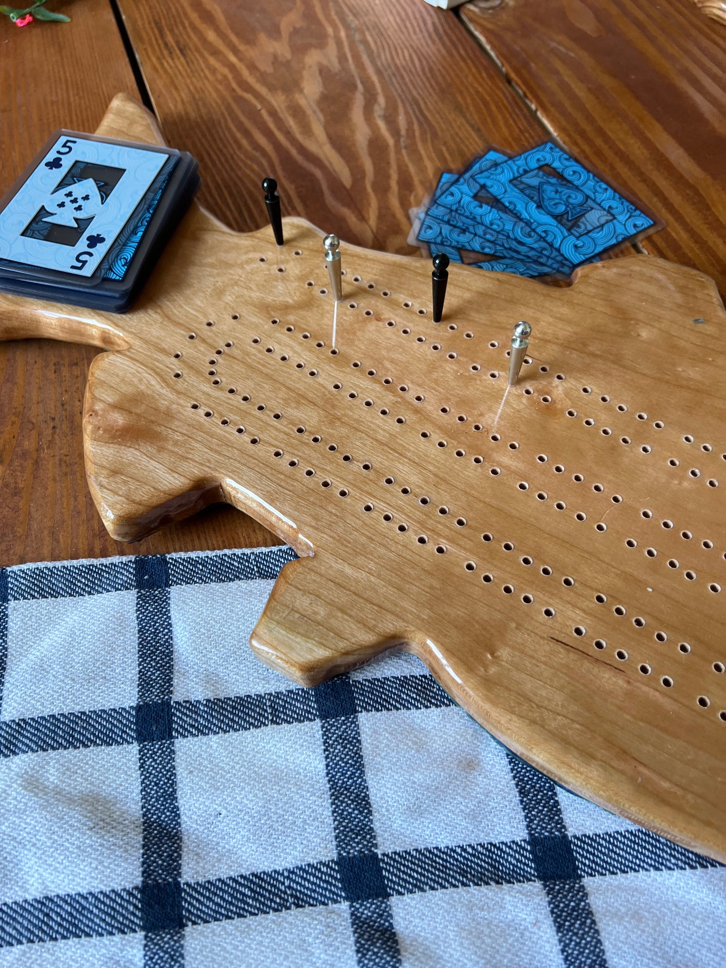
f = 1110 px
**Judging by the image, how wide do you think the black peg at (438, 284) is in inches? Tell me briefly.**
Around 0.3 inches, I'd say.

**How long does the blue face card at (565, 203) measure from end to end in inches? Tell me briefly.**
Maybe 3.7 inches.

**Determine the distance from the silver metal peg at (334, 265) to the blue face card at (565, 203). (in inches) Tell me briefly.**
That's roughly 6.8 inches.

